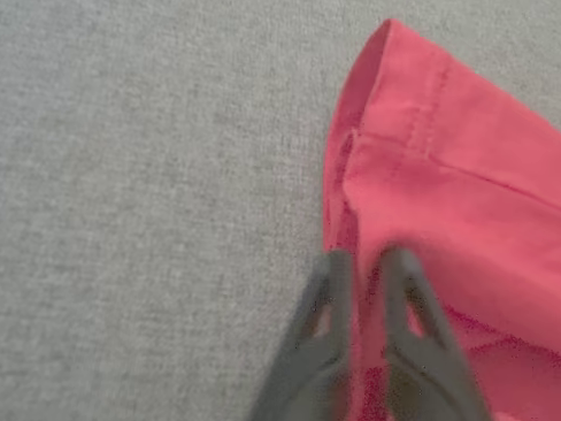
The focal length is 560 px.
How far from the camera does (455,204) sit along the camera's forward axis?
12.8 centimetres

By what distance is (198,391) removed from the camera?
115 millimetres

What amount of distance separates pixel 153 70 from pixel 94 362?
0.276 ft

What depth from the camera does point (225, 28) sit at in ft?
0.598

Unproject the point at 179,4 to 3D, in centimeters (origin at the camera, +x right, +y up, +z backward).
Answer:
(-3.1, 6.5, -18.4)

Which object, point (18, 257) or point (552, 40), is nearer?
point (18, 257)

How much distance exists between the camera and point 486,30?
22.5 cm

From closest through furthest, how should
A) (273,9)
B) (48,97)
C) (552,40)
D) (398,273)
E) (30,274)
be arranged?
(398,273) → (30,274) → (48,97) → (273,9) → (552,40)

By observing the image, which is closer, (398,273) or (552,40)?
(398,273)

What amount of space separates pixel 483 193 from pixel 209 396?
75 mm

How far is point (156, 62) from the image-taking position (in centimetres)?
16.6

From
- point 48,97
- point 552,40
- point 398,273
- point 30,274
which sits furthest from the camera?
point 552,40

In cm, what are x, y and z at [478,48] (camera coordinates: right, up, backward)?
(7.8, 6.4, -21.2)

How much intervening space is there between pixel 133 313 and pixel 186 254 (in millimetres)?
18

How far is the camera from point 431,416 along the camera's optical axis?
6.7 cm

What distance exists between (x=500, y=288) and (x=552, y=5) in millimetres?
213

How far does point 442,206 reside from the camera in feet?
0.418

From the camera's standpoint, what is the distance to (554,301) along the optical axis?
0.385ft

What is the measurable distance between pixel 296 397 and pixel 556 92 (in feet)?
0.614

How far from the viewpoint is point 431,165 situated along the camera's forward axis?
12.8 centimetres

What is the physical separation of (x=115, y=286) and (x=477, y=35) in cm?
17.3

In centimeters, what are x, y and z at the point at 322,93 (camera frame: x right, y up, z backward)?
(1.3, 3.6, -17.3)
